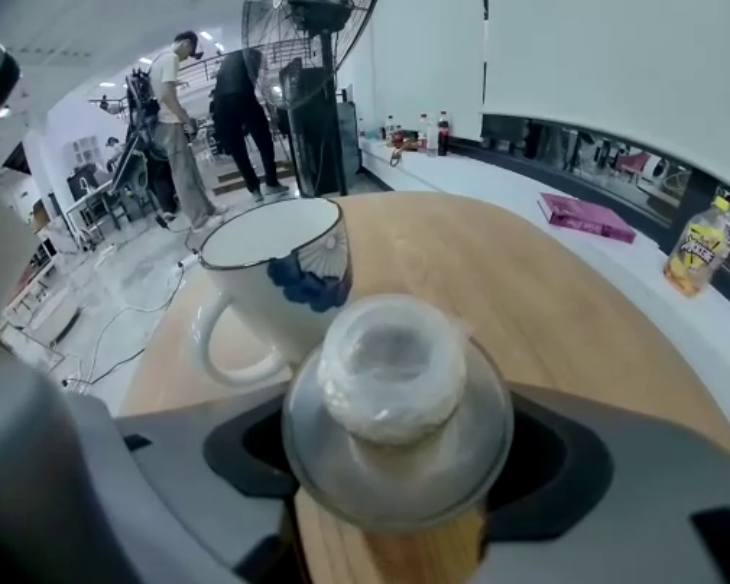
depth of the spot at (x=395, y=233) relative to the container near (x=393, y=386), how much more
Measure in mm.
Seen from the camera, the spot at (x=395, y=233) lies further off than the container near (x=393, y=386) by about 210 mm.
Need depth of the spot at (x=279, y=273) from the camera. Measure in mm.
Looking through the camera, the spot at (x=279, y=273) is about 85 mm away.
What is the distance between the camera and the spot at (x=315, y=138), in mm?
In camera coordinates, the spot at (x=315, y=138) has a depth of 1461 mm.
What depth does the camera see the white mug near (x=272, y=276) at, in mm?
The camera sees the white mug near (x=272, y=276) at a depth of 84 mm.
